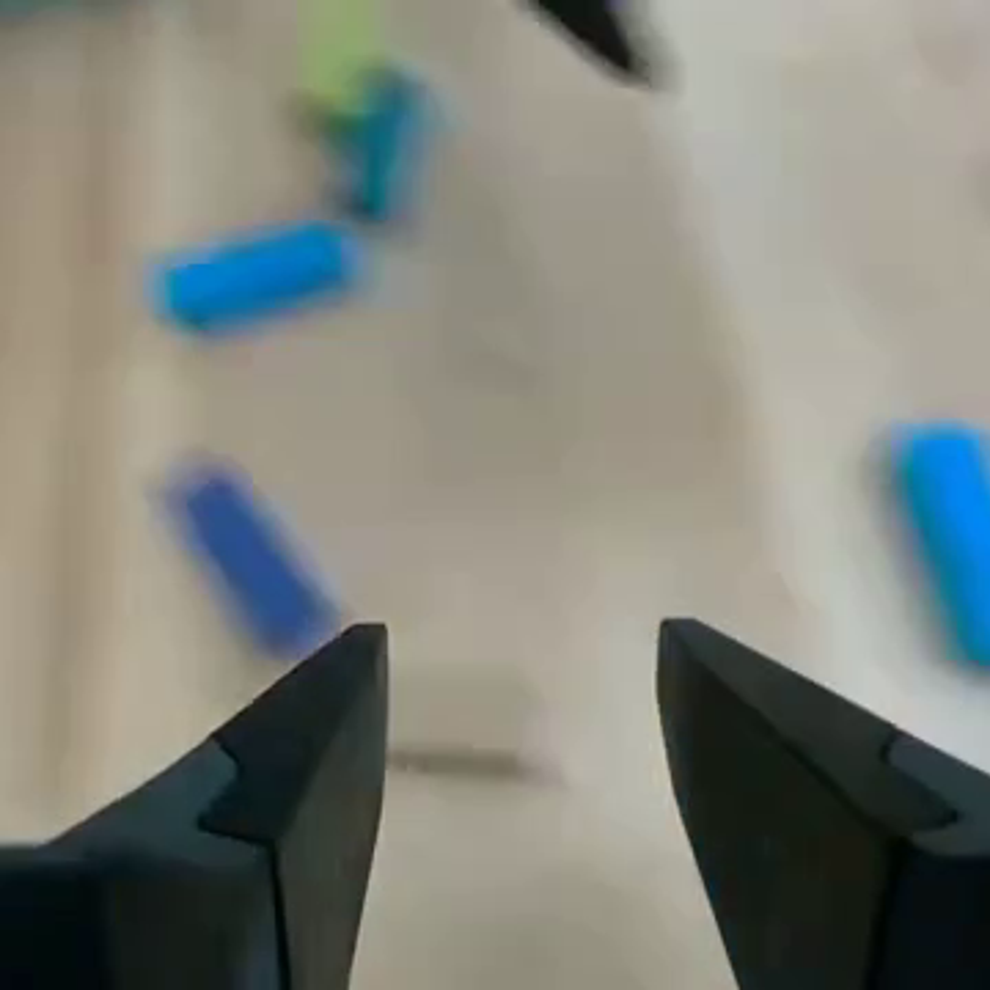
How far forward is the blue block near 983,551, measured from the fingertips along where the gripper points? About 142 mm.
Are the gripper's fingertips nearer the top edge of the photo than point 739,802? Yes.
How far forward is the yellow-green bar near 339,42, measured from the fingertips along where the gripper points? About 349 mm.
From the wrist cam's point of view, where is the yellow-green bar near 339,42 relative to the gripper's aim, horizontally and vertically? Left 53 mm / up 107 mm.
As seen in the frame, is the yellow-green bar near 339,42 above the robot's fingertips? Yes.
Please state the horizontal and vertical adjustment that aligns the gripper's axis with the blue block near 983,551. Right 149 mm / down 49 mm.
